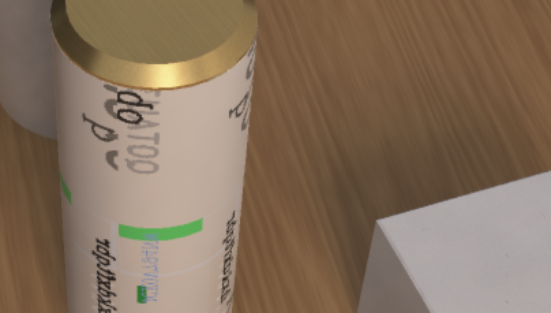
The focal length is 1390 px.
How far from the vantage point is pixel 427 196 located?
1.627 feet

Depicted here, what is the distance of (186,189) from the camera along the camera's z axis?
370mm

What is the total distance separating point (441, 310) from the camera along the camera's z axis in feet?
1.304

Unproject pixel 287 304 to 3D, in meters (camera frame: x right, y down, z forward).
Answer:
(0.004, 0.049, 0.460)

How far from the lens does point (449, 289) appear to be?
403 mm

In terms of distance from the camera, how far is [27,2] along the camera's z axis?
1.446 ft

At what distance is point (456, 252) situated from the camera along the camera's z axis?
412 mm

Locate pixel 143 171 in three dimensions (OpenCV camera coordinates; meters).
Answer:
(-0.034, 0.004, 0.362)

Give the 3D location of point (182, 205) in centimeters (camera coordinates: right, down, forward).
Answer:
(-2.5, 1.3, 37.5)

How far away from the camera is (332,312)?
1.505 ft

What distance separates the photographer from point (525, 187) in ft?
1.415

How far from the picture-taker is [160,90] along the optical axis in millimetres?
340
